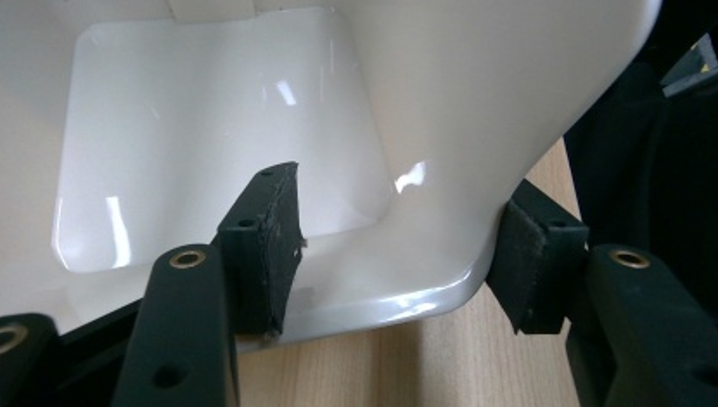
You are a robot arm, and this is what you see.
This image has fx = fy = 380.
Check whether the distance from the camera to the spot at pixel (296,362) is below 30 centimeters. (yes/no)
yes

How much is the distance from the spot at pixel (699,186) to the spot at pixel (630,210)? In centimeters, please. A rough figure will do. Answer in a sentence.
Measured in 3D, the distance from the spot at pixel (699,186) to the spot at pixel (630,210) is 3 centimeters.

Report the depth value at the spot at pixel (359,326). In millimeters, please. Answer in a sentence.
The spot at pixel (359,326) is at a depth of 87 millimeters.

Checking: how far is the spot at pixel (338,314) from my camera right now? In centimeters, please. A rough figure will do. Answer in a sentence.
The camera sees the spot at pixel (338,314) at a depth of 9 centimeters.

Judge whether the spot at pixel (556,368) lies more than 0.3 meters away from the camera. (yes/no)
no

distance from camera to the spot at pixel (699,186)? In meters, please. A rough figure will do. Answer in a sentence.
The estimated depth of the spot at pixel (699,186) from the camera is 0.18 meters.

